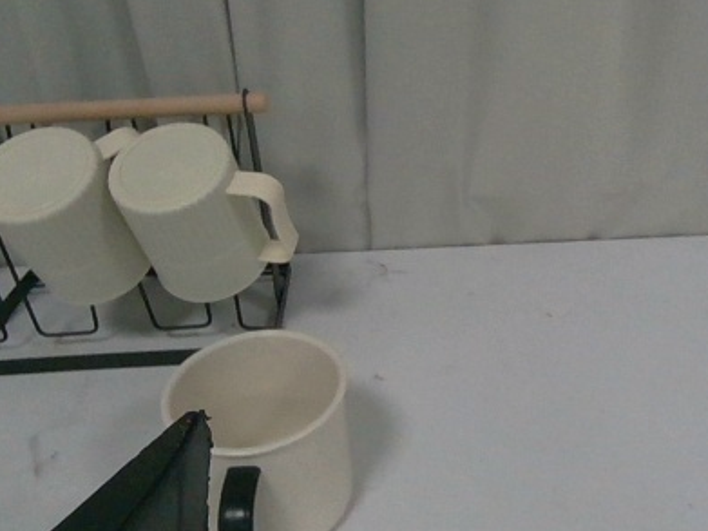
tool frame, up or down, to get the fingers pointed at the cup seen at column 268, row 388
down
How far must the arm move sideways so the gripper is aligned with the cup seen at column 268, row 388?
9.7 cm to the left
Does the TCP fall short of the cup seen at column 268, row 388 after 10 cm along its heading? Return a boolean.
true
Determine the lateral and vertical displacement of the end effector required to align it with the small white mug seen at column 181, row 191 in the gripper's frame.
14.8 cm to the left, 11.2 cm down
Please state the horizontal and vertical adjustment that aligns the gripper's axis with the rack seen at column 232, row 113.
13.7 cm to the left, 9.5 cm down
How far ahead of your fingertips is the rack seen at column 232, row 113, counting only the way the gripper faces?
40.1 cm
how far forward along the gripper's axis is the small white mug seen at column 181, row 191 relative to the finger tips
31.1 cm
